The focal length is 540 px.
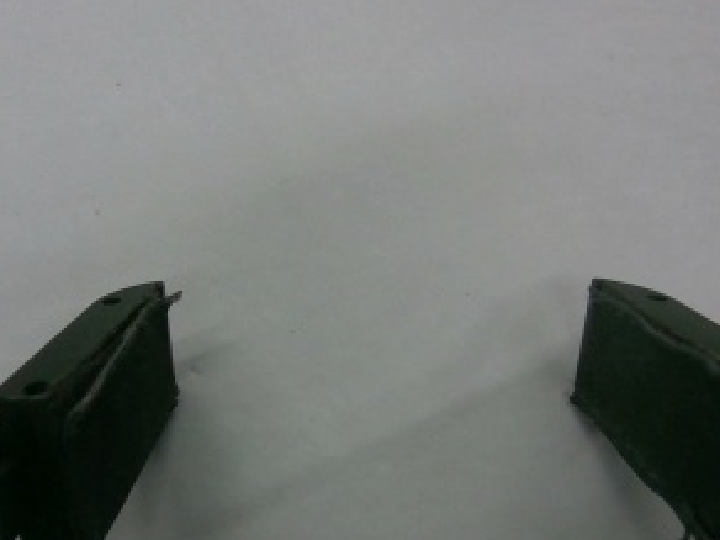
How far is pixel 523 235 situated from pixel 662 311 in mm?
49

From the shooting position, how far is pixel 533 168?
132 millimetres

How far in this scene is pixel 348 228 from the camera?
12.1cm

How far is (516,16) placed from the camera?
15.9 cm

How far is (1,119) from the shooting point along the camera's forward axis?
133 millimetres

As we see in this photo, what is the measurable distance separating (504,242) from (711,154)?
6.2 centimetres

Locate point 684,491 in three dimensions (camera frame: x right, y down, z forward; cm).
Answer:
(4.2, 2.9, 7.0)

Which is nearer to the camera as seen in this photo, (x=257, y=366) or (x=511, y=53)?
(x=257, y=366)

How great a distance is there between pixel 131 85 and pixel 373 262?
0.083m

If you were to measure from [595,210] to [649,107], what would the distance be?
40mm

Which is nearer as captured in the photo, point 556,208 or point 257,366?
point 257,366

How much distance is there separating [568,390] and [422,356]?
0.029 m

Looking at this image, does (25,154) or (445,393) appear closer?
(445,393)

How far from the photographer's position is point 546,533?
3.67 inches

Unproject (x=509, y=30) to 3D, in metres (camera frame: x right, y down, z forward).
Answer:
(0.043, -0.069, 0.156)

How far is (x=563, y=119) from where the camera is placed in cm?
14.0

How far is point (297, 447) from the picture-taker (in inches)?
3.86

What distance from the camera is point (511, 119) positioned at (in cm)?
13.9

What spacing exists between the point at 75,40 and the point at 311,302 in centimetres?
10.6

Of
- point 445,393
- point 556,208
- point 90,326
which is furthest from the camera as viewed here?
point 556,208

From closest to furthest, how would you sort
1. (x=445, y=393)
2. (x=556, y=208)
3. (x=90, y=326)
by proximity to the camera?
(x=90, y=326)
(x=445, y=393)
(x=556, y=208)

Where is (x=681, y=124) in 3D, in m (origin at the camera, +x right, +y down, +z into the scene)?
(0.082, -0.037, 0.141)

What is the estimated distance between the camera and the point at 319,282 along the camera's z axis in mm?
114
